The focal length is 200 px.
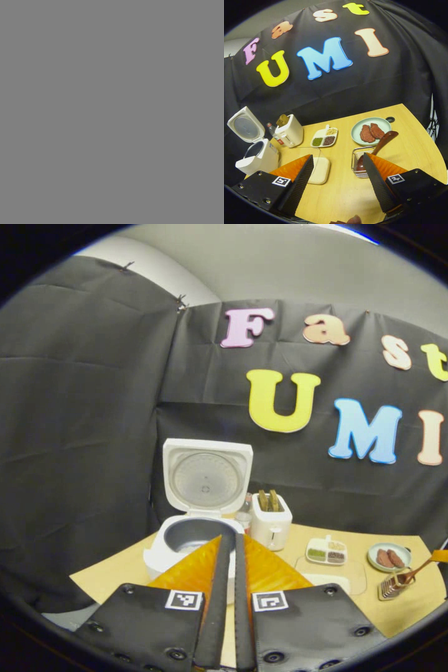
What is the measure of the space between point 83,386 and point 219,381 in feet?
2.272

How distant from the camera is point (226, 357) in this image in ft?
3.265

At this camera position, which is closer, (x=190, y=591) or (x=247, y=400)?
(x=190, y=591)

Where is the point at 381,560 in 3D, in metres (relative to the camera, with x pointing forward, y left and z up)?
(0.438, -0.572, -0.466)

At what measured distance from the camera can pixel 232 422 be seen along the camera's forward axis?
99.1cm

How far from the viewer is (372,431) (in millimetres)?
736

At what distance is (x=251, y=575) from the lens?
0.083 m

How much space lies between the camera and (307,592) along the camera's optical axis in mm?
57

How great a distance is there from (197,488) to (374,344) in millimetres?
1117

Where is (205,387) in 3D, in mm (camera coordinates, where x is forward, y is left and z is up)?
(1042, 103, 377)

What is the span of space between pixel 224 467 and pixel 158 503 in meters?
0.783

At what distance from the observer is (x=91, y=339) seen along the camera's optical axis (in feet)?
2.064

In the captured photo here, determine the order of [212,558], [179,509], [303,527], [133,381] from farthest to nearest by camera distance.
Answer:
[133,381]
[303,527]
[179,509]
[212,558]

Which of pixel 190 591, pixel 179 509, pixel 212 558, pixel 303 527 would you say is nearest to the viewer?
pixel 190 591

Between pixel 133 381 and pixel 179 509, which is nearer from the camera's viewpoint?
pixel 179 509

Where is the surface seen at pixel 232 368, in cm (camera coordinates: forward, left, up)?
(98.4, -4.0, 48.1)

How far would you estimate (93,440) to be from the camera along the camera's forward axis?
0.781 meters

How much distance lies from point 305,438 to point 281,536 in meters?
0.516

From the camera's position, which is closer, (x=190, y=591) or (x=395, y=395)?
(x=190, y=591)

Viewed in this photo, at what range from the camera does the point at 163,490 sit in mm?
1132

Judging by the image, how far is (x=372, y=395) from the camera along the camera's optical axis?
714mm

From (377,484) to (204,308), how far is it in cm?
159.5

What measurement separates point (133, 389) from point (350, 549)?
133.6 cm
